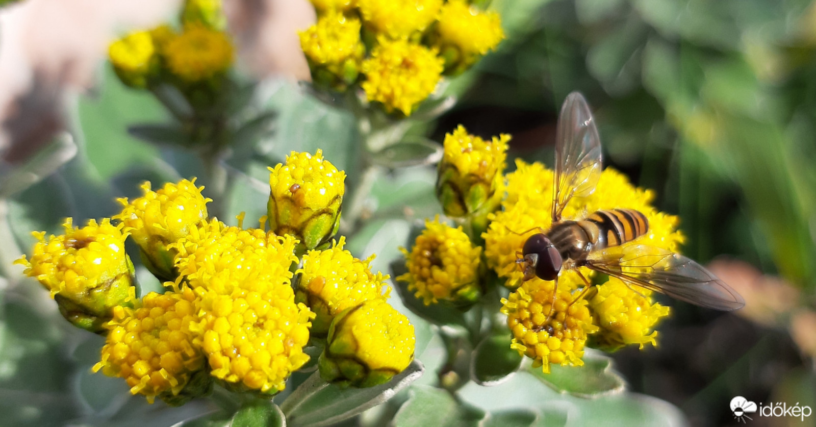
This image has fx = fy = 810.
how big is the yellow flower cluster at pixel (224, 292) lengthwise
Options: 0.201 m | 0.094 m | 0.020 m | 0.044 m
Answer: 0.020 m
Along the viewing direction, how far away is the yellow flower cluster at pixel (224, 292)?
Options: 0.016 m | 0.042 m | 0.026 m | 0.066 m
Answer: 0.042 m
